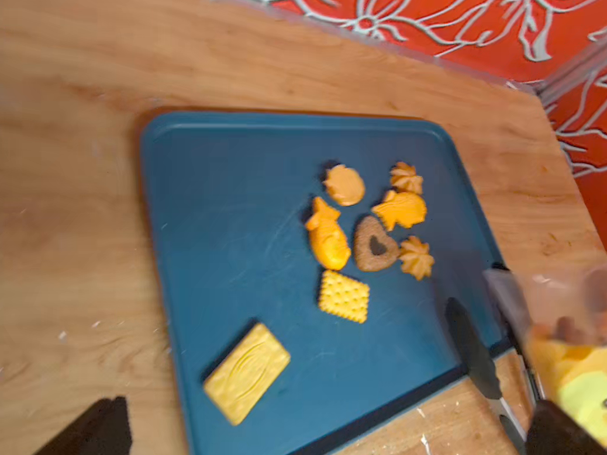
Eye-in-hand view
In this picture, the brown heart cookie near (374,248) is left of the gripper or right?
Right.
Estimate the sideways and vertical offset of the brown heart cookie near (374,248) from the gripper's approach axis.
Right 4.4 centimeters, down 12.2 centimeters.
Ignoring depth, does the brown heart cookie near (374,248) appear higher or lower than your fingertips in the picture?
Higher.
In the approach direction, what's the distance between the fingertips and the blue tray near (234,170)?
Approx. 25.3 centimeters.
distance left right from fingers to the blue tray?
Left 8.2 centimeters.
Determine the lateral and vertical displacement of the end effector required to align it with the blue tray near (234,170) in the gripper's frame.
Left 8.2 centimeters, down 4.7 centimeters.
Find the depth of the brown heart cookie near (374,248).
Approx. 37.4 centimeters.
